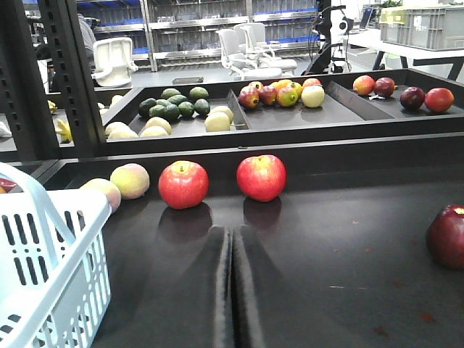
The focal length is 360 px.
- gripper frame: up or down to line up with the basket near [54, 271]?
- down
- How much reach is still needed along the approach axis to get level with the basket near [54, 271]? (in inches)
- approx. 6.4 inches
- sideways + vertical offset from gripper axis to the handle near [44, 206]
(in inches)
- left 6.2 inches and down 2.9 inches
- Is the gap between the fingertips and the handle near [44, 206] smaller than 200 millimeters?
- nope
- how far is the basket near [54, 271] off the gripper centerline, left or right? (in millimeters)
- left 153 millimeters
